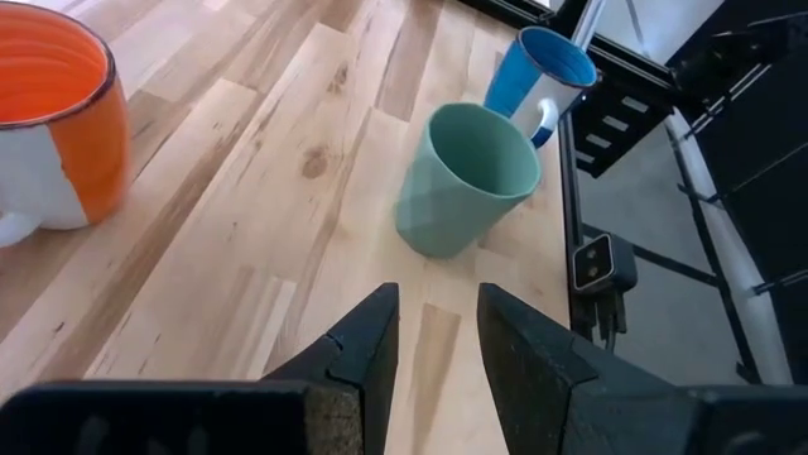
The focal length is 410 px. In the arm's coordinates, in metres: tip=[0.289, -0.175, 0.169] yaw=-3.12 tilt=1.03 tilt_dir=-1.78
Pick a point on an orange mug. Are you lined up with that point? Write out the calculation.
Orange mug: pixel (57, 62)
Spot straight below the gripper: (319, 428)
Offset right in the picture ≈ -0.185 m
Offset up in the picture ≈ 0.159 m
Picture right, in the arm's axes = (cos(yaw), sin(yaw)) = (cos(-3.12), sin(-3.12)) = (-1.000, -0.022)
Picture up, in the arm's axes = (-sin(yaw), cos(yaw)) = (0.022, -1.000)
Move = offset right · picture right + offset up · picture up = -0.185 · (-1.000, -0.022) + 0.159 · (0.022, -1.000) = (0.188, -0.155) m
Goal = tip + move = (0.289, -0.175) + (0.188, -0.155) = (0.477, -0.330) m
Length of the move = √(0.188² + (-0.155)²) = 0.244 m
Lined up (within 0.02 m)? 0.244 ≥ 0.02, so no
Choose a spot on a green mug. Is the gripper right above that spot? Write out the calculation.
Green mug: pixel (475, 171)
Spot straight below the gripper: (319, 428)
Offset right in the picture ≈ 0.091 m
Offset up in the picture ≈ 0.188 m
Picture right, in the arm's axes = (cos(yaw), sin(yaw)) = (cos(-3.12), sin(-3.12)) = (-1.000, -0.022)
Picture up, in the arm's axes = (-sin(yaw), cos(yaw)) = (0.022, -1.000)
Move = offset right · picture right + offset up · picture up = 0.091 · (-1.000, -0.022) + 0.188 · (0.022, -1.000) = (-0.087, -0.190) m
Goal = tip + move = (0.289, -0.175) + (-0.087, -0.190) = (0.202, -0.365) m
Length of the move = √((-0.087)² + (-0.190)²) = 0.209 m
Lined up (within 0.02 m)? 0.209 ≥ 0.02, so no
